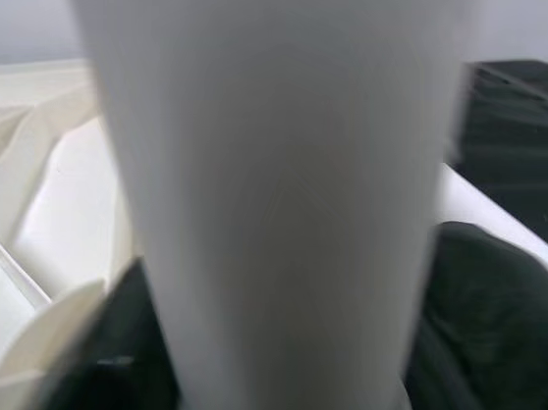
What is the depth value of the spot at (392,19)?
It's roughly 0.043 m from the lens.

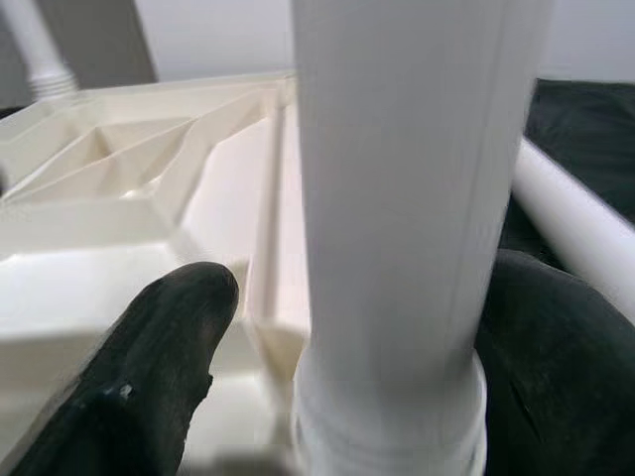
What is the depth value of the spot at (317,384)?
It's roughly 0.087 m from the lens.

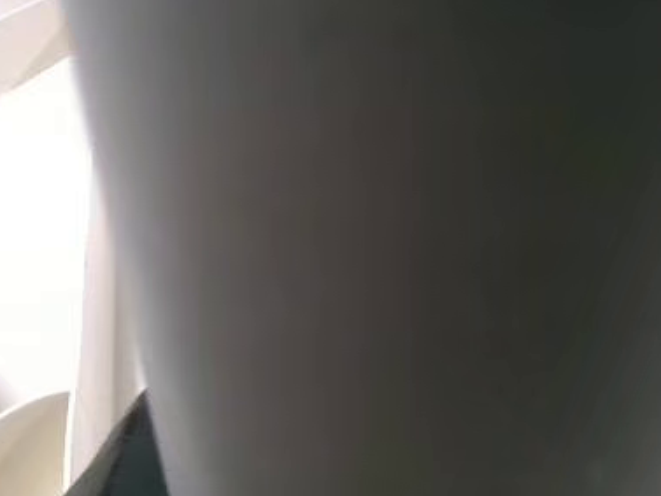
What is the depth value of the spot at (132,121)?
It's roughly 0.050 m from the lens.

